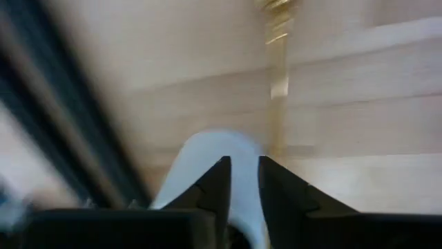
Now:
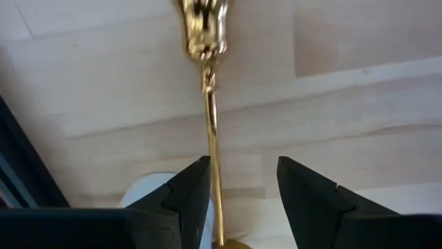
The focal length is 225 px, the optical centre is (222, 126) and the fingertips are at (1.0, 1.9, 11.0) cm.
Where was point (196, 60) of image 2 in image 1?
[264, 10]
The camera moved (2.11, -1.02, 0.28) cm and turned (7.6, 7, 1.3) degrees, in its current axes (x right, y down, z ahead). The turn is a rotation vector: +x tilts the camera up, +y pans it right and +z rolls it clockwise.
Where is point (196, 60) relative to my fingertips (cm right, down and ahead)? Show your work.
Same point in image 1: (264, 10)
Lens distortion: small
With the camera's turn undone = (264, 10) rotated by (-7.6, -7, -1.3) degrees = (232, 46)
Disparity in x = 232 - 196 = 36 px
Pixels from centre = 232 - 222 = 10 px
Depth = (focal length * move right - pixels from centre * move ahead) / disparity = (225 * 2.11 - 10 * 0.28) / 36 = (474.75 - 2.8) / 36 = 471.95 / 36 = 13.1 cm
Right of the camera = (x - centre x) * depth / focal length = (196 - 222) * 13.1 / 225 = -1.5 cm
Down from the camera = (y - centre y) * depth / focal length = (60 - 126) * 13.1 / 225 = -3.8 cm
From the fingertips = (right, down, depth) - fingertips = (-1.5, -3.8, 13.1) - (1.0, 1.9, 11.0) = (-2.5, -5.7, 2.1) cm
Between the fingers? no
